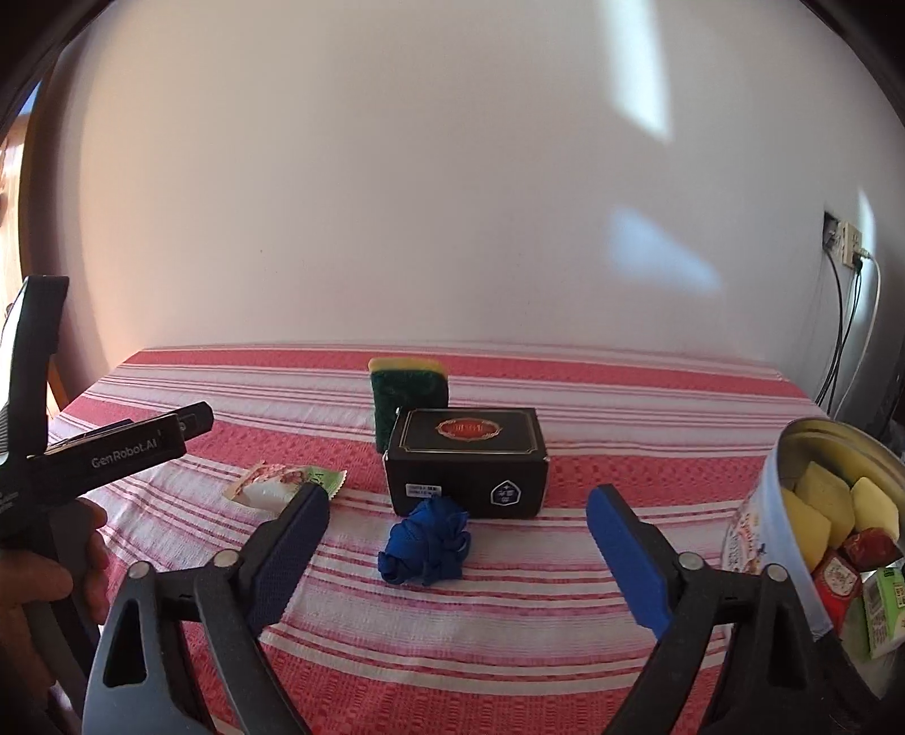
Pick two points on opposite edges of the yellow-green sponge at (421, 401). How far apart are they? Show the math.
Physical size ≈ 4.8 cm
Opposite edges: (374, 406), (448, 399)
Apparent size = √((448 − 374)² + (406 − 399)²) = 74 px
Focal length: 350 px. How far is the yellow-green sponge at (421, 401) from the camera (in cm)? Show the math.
Depth = focal length × physical size ÷ apparent size = 350 × 4.8 ÷ 74 = 22.7 cm
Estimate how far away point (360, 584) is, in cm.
15.2
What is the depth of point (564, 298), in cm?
39.4
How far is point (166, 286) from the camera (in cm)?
40.5
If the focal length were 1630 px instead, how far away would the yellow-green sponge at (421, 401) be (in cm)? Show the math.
Depth = focal length × physical size ÷ apparent size = 1630 × 4.8 ÷ 74 = 105.7 cm
